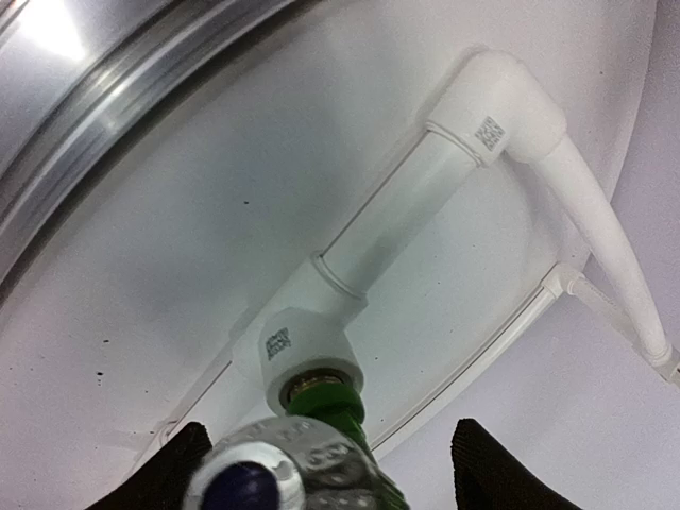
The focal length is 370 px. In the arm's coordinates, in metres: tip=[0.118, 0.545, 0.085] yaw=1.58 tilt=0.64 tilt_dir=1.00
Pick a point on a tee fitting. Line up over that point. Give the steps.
Tee fitting: at (292, 352)
Where the gripper would land: (227, 260)
Offset right in the image: about 0.005 m
Offset up in the image: about -0.012 m
Image right, in the arm's axes = (cos(yaw), sin(yaw)) = (cos(1.58), sin(1.58)) = (-0.009, 1.000)
Image up, in the arm's axes = (-sin(yaw), cos(yaw)) = (-1.000, -0.009)
Move = offset right * image right + offset up * image up = 0.005 * (-0.009, 1.000) + (-0.012) * (-1.000, -0.009) = (0.012, 0.005) m
Target = tip + move = (0.118, 0.545) + (0.012, 0.005) = (0.130, 0.550) m
Distance to move = sqrt(0.012^2 + 0.005^2) = 0.013 m
Lined up before moving (within 0.02 m)? 0.013 < 0.02, so yes
